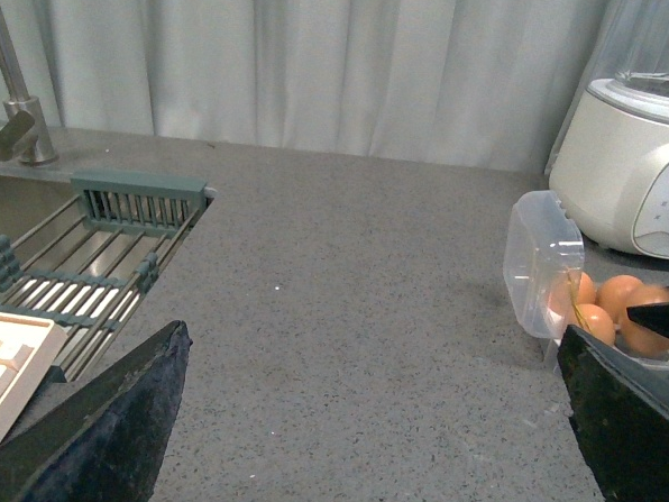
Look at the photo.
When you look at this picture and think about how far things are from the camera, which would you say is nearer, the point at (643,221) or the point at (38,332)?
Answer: the point at (38,332)
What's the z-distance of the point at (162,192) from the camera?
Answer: roughly 615 mm
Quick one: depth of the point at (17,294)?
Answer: roughly 519 mm
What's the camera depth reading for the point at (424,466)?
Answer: roughly 295 mm
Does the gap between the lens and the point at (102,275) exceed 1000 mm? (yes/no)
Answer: no
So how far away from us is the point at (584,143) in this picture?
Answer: roughly 547 mm
